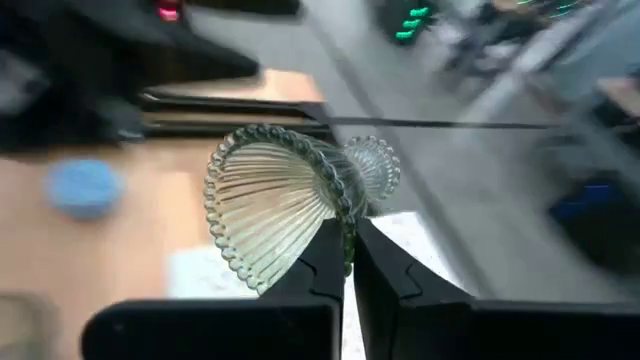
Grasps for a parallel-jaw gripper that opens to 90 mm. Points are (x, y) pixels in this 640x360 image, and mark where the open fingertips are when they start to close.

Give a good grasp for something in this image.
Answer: [[40, 204], [131, 188]]

